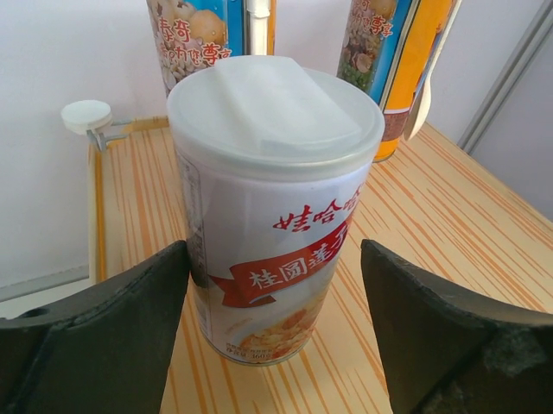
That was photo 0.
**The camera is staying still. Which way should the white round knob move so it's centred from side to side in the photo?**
Right

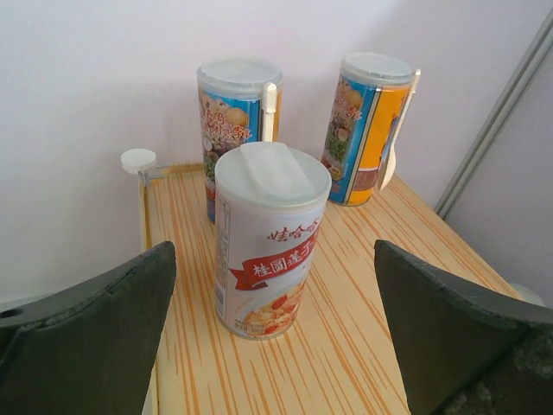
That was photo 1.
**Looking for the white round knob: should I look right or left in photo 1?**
Left

